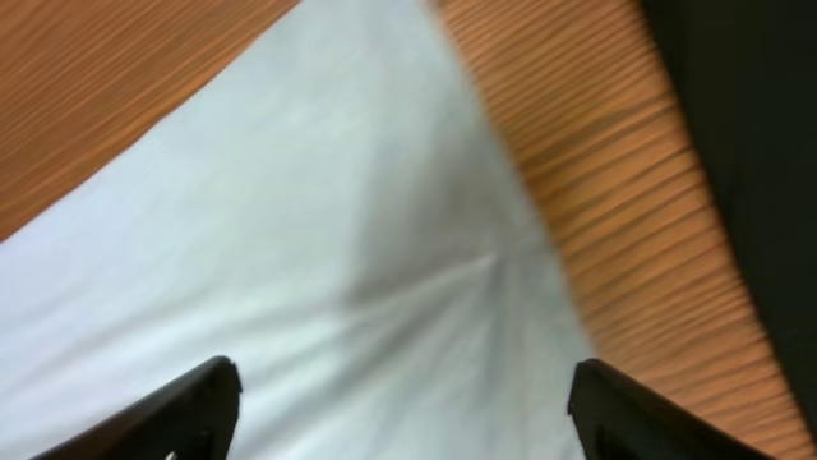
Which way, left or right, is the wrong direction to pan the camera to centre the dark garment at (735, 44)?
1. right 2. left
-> 2. left
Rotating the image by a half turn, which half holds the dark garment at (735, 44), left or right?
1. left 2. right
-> 1. left
